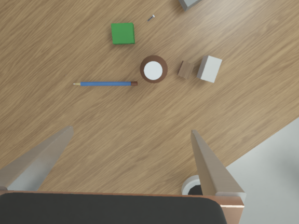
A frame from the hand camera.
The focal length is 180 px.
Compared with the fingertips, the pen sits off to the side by 9 cm left.
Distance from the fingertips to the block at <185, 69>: 27 cm.
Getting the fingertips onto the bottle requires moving 1 cm right, 2 cm up and 16 cm forward.
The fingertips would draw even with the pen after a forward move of 26 cm.
